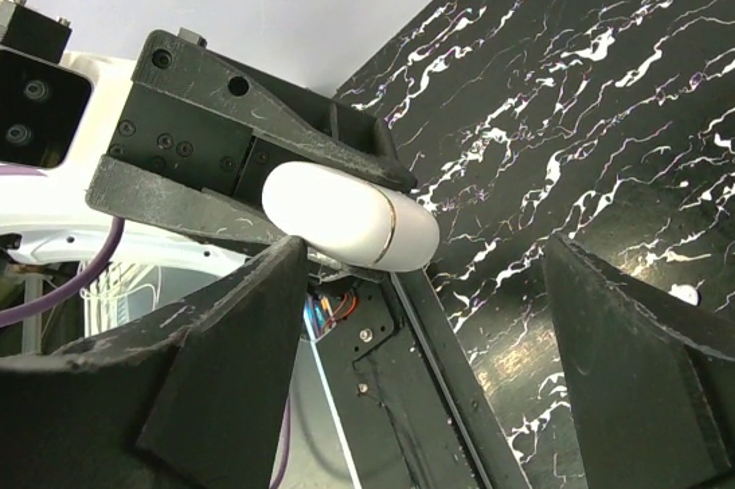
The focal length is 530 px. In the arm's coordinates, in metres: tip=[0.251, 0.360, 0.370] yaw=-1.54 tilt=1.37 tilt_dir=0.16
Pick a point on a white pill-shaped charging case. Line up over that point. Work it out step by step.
White pill-shaped charging case: at (364, 225)
Where the gripper would land: (422, 242)
Error right in the image ≈ -0.009 m
Error up in the image ≈ 0.002 m
Image right, in the arm's axes = (cos(yaw), sin(yaw)) = (cos(-1.54), sin(-1.54)) = (0.031, -1.000)
Image up, in the arm's axes = (-sin(yaw), cos(yaw)) = (1.000, 0.031)
Move = error right · image right + error up · image up = -0.009 · (0.031, -1.000) + 0.002 · (1.000, 0.031) = (0.002, 0.009) m
Target = tip + move = (0.251, 0.360) + (0.002, 0.009) = (0.253, 0.369) m
Distance to move = √(0.002² + 0.009²) = 0.009 m
Lined up before the move (within 0.02 m)? 0.009 < 0.02, so yes
